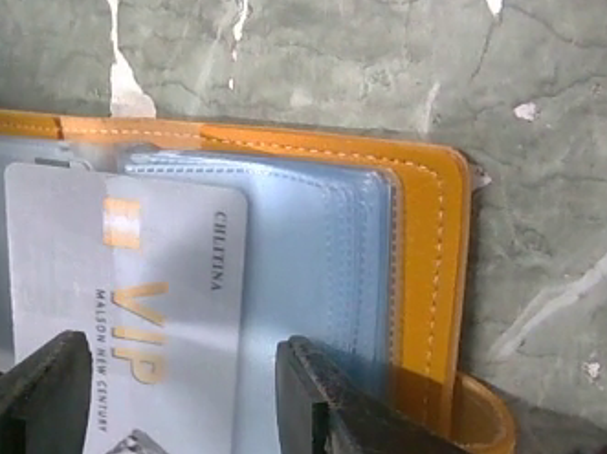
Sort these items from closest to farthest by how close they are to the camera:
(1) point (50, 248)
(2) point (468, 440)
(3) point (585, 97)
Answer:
(3) point (585, 97) → (2) point (468, 440) → (1) point (50, 248)

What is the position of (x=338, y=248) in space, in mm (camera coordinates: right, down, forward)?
(6, 4, 136)

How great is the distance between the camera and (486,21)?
116 mm

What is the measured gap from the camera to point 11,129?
18.4cm

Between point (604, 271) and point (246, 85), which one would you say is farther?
point (246, 85)

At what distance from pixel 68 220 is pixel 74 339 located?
0.048 meters

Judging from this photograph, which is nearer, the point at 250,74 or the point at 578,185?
the point at 578,185

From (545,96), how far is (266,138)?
0.052 metres

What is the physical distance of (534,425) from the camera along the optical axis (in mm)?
132

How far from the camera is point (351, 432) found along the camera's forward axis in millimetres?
91

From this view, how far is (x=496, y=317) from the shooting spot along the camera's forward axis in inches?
5.13

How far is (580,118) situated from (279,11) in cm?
5.6

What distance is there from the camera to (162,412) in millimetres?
174

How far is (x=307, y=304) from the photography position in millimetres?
143

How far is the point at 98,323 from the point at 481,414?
96mm

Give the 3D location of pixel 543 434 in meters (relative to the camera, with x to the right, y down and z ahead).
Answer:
(0.042, 0.037, 0.132)

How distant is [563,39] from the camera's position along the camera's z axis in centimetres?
11.1

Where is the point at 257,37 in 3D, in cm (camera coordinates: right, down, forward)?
(-0.9, -3.6, 14.0)

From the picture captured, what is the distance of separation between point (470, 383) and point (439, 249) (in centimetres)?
2.7

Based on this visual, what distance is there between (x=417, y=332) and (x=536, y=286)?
0.022 metres

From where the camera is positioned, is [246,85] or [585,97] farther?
[246,85]

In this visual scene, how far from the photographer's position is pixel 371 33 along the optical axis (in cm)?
12.7

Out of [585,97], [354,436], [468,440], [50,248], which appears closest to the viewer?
[354,436]
